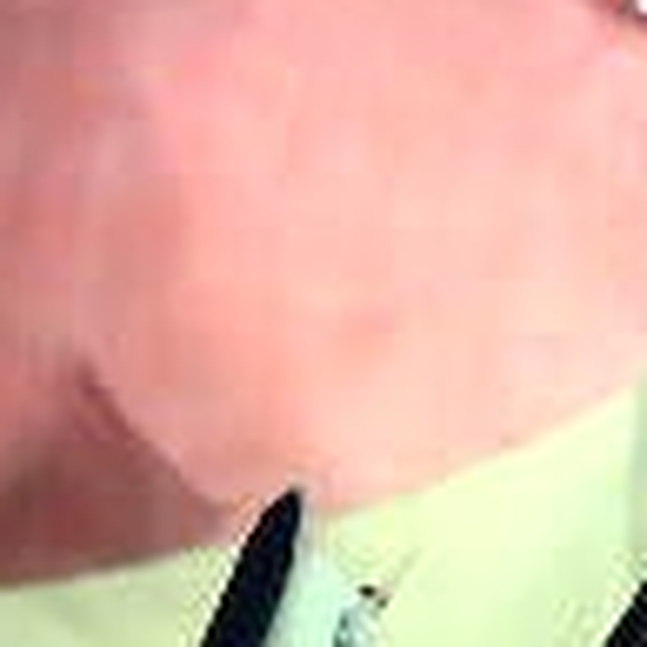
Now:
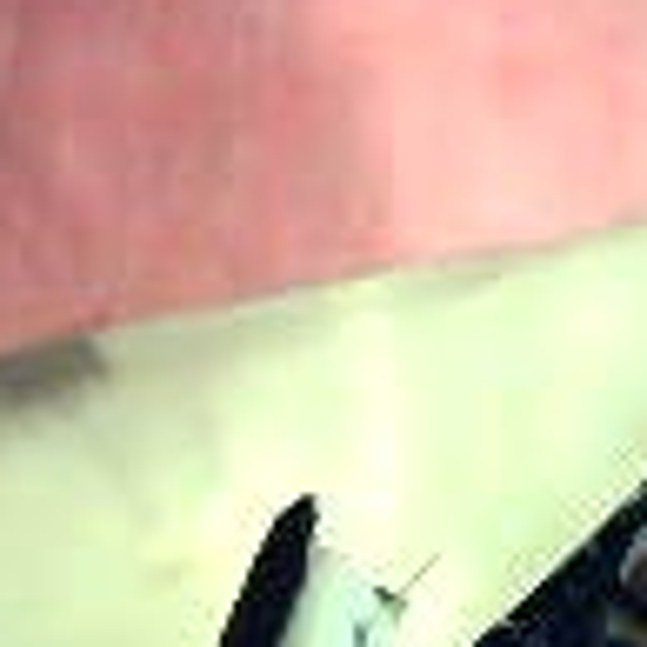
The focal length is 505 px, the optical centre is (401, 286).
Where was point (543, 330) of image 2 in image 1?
out of view
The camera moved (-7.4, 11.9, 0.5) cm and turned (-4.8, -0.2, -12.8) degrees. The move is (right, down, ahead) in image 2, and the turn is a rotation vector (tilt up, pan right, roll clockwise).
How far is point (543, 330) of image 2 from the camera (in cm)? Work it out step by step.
Match in image 1: out of view, so can't triangulate
Estimated depth ≈ 17.2 cm
